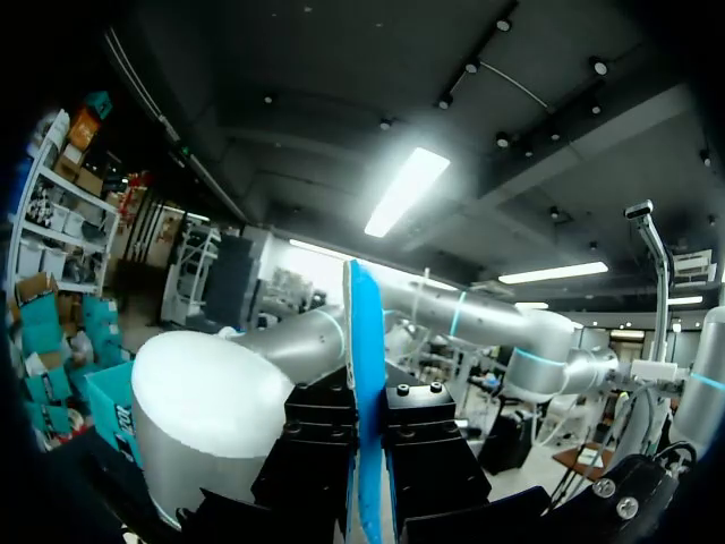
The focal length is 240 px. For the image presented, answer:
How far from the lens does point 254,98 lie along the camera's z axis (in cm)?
185.5

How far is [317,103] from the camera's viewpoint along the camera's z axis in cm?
190.7

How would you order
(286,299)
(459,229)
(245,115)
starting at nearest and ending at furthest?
(245,115) < (459,229) < (286,299)

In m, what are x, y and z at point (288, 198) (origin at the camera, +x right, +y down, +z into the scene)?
(-1.494, -1.467, 4.063)

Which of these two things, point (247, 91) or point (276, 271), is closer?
point (247, 91)

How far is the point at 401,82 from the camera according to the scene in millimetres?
1488

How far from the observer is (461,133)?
1.856m

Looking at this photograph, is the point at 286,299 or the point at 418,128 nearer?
the point at 418,128

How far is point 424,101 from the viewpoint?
1.633 m

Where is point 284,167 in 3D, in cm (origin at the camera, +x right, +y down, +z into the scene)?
(-124.9, -164.5, 310.9)

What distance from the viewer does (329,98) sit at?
5.952 feet

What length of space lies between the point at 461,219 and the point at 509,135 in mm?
1516

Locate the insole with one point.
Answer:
[365,374]

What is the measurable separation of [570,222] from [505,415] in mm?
2739

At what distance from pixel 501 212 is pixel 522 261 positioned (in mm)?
1644

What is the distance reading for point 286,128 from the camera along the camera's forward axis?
233.6cm

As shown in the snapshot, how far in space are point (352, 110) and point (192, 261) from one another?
10.594ft

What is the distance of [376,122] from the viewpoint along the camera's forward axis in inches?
80.56
